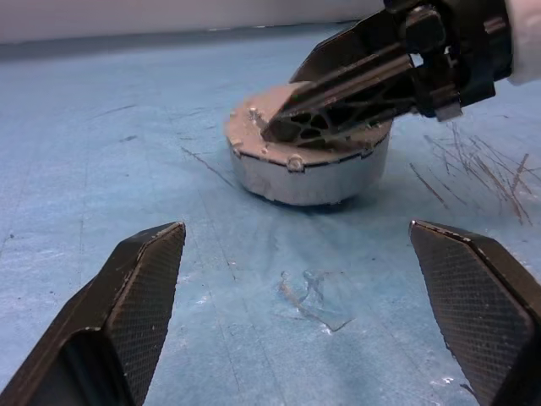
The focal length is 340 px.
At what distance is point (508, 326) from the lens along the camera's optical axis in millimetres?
62

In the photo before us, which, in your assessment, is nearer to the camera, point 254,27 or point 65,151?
point 65,151

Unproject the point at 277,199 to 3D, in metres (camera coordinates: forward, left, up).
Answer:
(0.178, -0.004, 0.002)

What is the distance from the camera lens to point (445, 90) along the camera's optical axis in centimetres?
12.6

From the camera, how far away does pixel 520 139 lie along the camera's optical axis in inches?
9.52

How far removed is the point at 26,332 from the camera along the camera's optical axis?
0.127 meters

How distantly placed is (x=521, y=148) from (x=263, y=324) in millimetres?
225

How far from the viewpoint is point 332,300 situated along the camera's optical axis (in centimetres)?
13.6

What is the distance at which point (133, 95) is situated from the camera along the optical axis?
1.028 ft

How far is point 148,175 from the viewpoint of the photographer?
0.210 meters

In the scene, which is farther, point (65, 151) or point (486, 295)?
point (65, 151)

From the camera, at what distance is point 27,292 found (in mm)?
141

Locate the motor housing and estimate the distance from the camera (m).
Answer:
(304, 172), 0.162 m

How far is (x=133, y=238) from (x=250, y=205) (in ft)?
0.347

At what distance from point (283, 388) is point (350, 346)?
2.9 centimetres

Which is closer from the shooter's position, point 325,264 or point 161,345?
point 161,345

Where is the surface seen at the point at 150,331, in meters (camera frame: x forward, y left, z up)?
(0.077, 0.028, -0.030)

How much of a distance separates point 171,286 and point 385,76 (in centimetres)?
10.8
